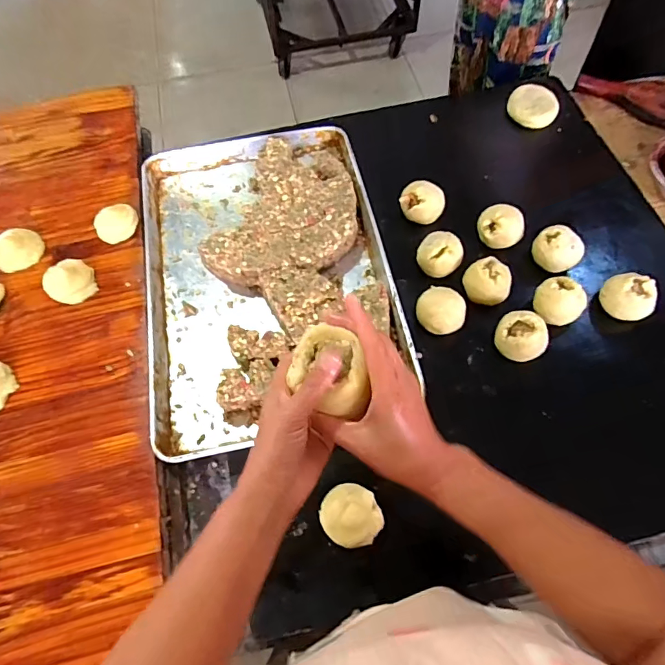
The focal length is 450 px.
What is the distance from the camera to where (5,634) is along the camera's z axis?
0.562 m

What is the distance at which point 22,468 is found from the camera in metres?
0.660

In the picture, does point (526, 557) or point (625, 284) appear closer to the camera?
point (526, 557)

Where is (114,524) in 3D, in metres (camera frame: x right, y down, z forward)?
(-0.296, 0.260, 0.609)

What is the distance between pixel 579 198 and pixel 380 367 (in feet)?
2.188

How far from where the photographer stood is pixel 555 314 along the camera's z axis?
2.395ft

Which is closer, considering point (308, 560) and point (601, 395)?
point (308, 560)

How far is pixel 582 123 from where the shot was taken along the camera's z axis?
95.2cm

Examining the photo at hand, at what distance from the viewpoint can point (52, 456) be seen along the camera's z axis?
0.663 metres

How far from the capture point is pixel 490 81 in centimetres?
117.2

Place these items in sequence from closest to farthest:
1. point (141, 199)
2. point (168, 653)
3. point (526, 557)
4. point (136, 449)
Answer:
point (168, 653) → point (526, 557) → point (136, 449) → point (141, 199)

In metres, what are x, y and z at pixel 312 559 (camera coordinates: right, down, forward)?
(-0.027, 0.313, 0.622)

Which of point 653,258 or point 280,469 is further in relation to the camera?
point 653,258

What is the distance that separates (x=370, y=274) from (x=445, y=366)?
210 mm

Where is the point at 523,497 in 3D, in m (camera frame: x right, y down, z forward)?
(0.147, 0.127, 0.347)

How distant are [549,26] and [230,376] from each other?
41.41 inches

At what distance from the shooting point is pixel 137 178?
0.875 m

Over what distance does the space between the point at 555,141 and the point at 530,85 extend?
133 millimetres

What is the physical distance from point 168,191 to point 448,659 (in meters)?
0.883

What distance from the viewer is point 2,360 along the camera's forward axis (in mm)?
724

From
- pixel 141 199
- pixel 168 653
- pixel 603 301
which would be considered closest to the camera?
pixel 168 653

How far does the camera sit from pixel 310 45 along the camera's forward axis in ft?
6.729

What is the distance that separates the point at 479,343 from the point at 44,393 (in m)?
0.693
